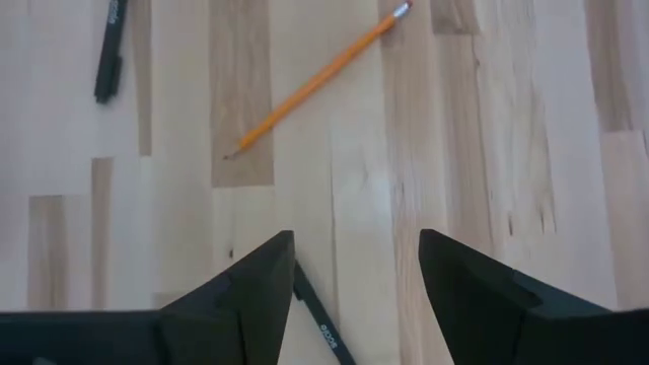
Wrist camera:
With the least rotation, the arm should get the black pen at (x=109, y=71) off the edge of the image. Should the camera yaw left or right?
[1] right
[2] left
1
If this photo were rotated a quarter turn clockwise, would the black pen at (x=109, y=71) end up above or below the orange pencil at (x=341, y=61)?
[1] below
[2] above
2
